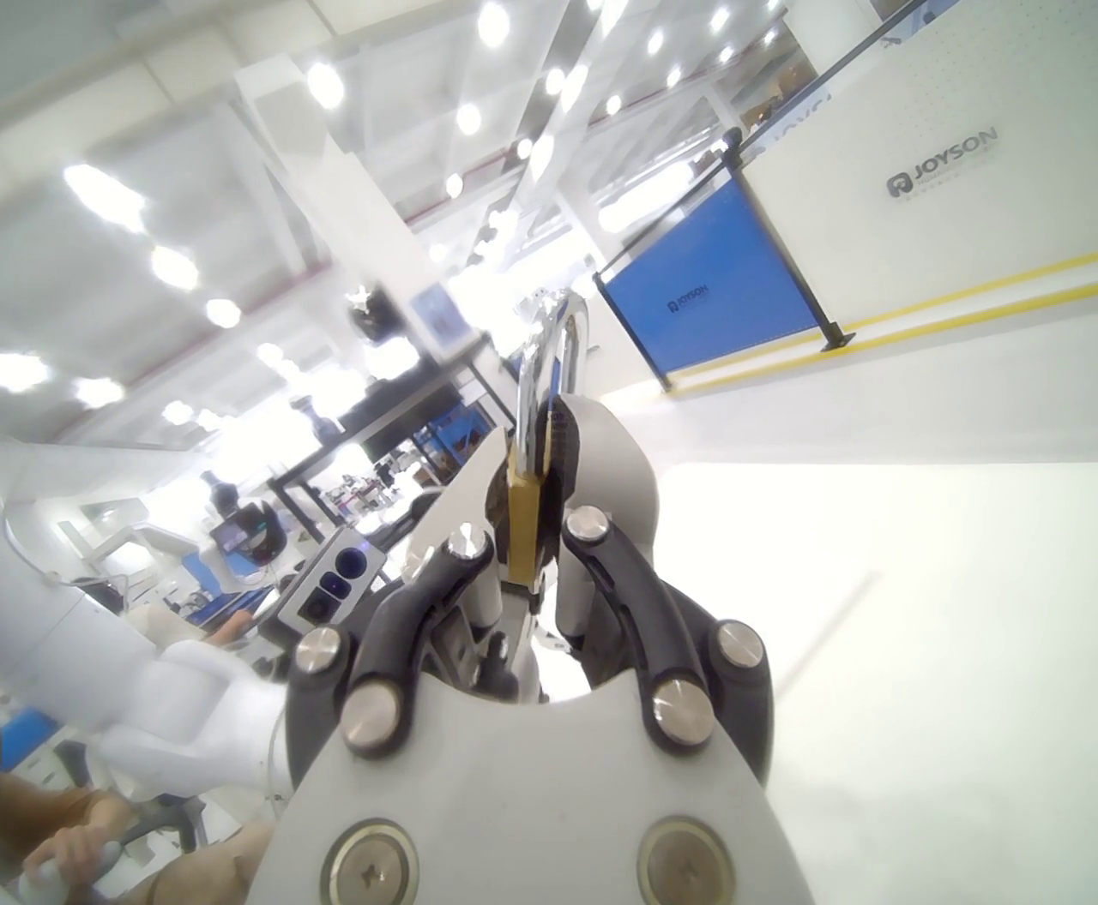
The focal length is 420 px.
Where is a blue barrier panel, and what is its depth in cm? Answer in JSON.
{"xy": [712, 292], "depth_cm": 253.4}
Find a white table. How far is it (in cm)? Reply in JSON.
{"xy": [901, 602], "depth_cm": 31.3}
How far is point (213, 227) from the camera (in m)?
3.412
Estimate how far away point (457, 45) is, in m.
3.369
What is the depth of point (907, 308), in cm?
182.4
